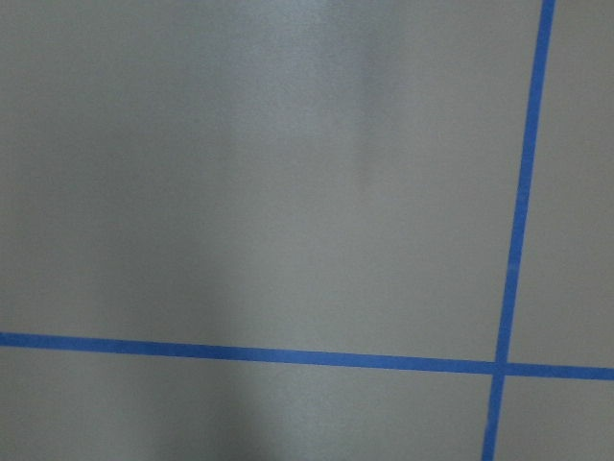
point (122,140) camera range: 30.7 cm
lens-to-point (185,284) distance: 31.7 cm
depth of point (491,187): 33.1 cm
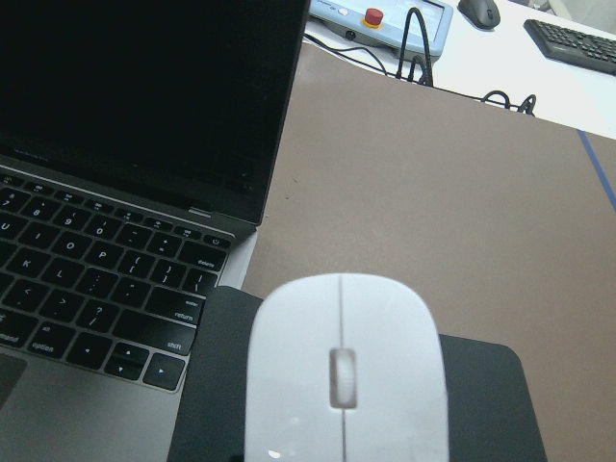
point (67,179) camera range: 28.4 cm
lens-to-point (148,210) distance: 28.6 cm
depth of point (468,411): 26.2 cm
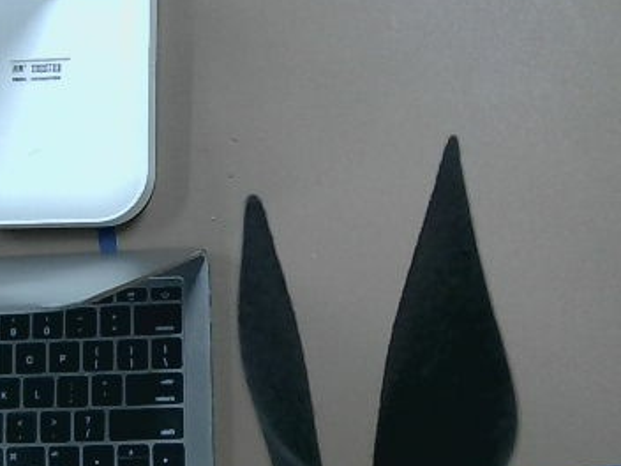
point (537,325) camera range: 42.9 cm
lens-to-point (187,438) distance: 42.5 cm
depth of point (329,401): 42.7 cm
